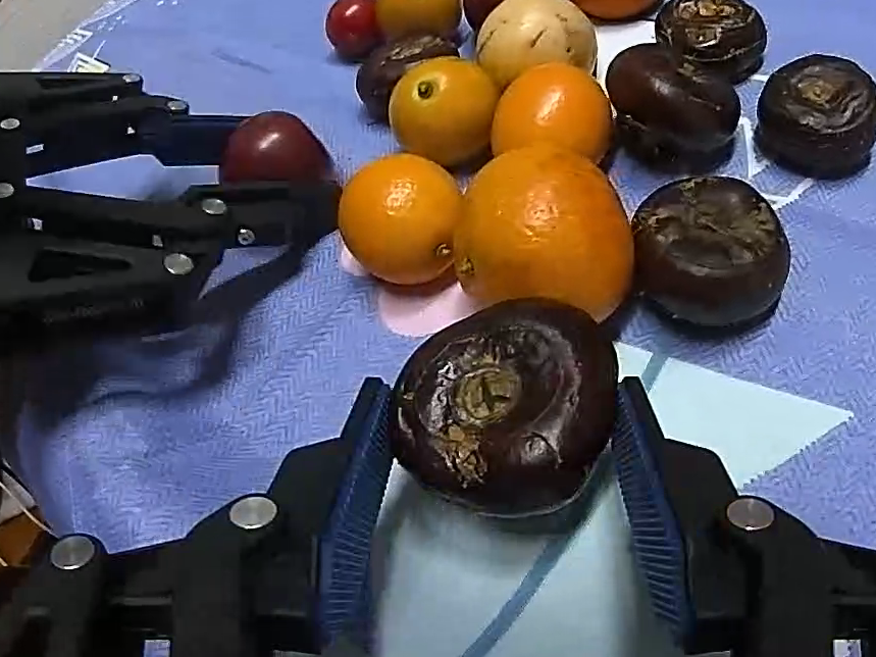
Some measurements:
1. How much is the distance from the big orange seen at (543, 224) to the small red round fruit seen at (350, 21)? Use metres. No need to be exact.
0.17 metres
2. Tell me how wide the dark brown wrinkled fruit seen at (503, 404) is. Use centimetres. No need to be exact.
4 centimetres
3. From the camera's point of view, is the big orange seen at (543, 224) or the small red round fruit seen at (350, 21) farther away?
the small red round fruit
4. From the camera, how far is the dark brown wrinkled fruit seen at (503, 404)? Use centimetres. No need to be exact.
11 centimetres
